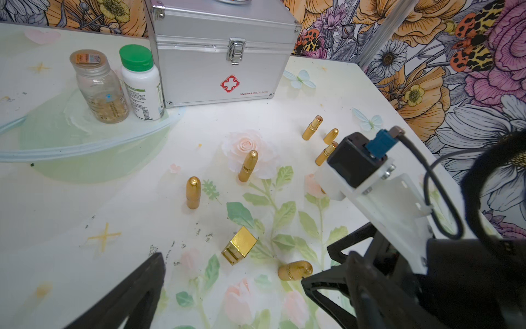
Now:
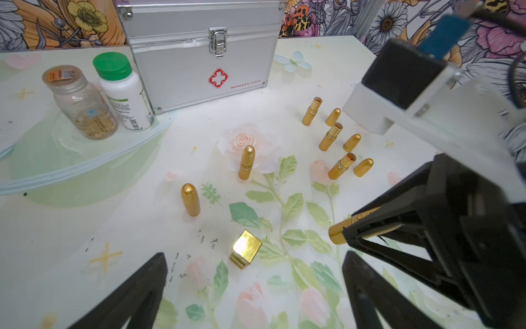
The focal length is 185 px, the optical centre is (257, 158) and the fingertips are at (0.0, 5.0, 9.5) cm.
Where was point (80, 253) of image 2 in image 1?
[79, 229]
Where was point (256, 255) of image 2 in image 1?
[249, 252]
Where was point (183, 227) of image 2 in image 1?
[182, 218]
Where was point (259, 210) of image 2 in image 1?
[254, 212]
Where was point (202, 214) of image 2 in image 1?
[200, 208]
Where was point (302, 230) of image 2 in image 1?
[291, 236]
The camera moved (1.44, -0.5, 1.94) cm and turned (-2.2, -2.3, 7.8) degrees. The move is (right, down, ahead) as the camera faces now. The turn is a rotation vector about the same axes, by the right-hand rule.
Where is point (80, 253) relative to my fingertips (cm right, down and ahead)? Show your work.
Same point in image 1: (79, 229)
Lens distortion: small
With the camera's turn undone = (79, 229) rotated by (2.2, 2.3, -7.8) degrees = (105, 240)
Parallax in x = 105 - 80 = 25 px
Pixels from centre = 105 - 257 = -152 px
Depth = (focal length * move right - pixels from centre * move ahead) / parallax = (185 * 1.44 - (-152) * 1.94) / 25 = (266.4 - (-294.88)) / 25 = 561.28 / 25 = 22.5 cm
Right of the camera: about -21.6 cm
Down from the camera: about 10.8 cm
Offset = (right, down, depth) - fingertips = (-21.6, 10.8, 22.5) - (0.0, 5.0, 9.5) = (-21.6, 5.8, 13.0) cm
Would closing now pinch that exact spot? no
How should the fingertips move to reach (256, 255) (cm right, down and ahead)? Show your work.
Same point in image 1: (249, 252)
Lens distortion: small, but non-square pixels can throw off triangulation
Estimated depth: about 25.3 cm
Right of the camera: about -0.1 cm
Down from the camera: about 12.3 cm
Offset = (right, down, depth) - fingertips = (-0.1, 12.3, 25.3) - (0.0, 5.0, 9.5) = (-0.1, 7.3, 15.8) cm
Would closing now pinch that exact spot? no
